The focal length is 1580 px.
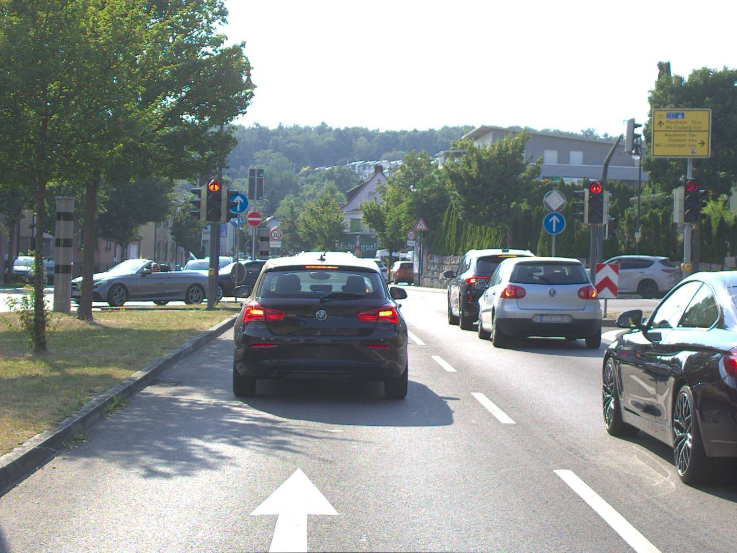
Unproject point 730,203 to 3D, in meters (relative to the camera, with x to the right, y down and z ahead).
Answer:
(16.41, -3.28, 71.76)

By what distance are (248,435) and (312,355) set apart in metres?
2.66

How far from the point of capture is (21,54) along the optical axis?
1851 cm

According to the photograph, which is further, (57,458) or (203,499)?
(57,458)

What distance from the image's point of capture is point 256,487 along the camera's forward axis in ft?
32.8

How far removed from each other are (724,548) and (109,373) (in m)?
9.94

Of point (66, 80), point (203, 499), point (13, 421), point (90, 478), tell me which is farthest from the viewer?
point (66, 80)

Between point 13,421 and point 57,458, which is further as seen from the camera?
point 13,421

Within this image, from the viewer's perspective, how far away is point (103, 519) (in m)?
8.72

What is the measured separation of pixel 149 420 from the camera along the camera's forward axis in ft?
45.5

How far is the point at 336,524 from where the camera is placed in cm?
866

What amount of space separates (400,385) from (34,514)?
7.30m

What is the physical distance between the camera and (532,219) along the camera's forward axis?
78.3 metres

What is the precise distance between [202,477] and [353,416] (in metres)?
4.77

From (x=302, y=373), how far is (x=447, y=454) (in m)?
3.81

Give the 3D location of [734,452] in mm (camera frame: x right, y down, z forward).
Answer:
(2177, 1039, 9412)

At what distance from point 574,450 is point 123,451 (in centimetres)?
343

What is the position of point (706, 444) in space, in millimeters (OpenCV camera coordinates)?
(2133, 1050, 9987)

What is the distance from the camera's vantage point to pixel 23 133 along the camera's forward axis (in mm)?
18424

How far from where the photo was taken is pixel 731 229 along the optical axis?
7010 cm

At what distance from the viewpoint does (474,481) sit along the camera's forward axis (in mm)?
10376

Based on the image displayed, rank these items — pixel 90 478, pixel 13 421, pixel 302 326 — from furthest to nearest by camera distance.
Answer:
pixel 302 326 → pixel 13 421 → pixel 90 478

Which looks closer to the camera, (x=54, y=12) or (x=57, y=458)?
(x=57, y=458)
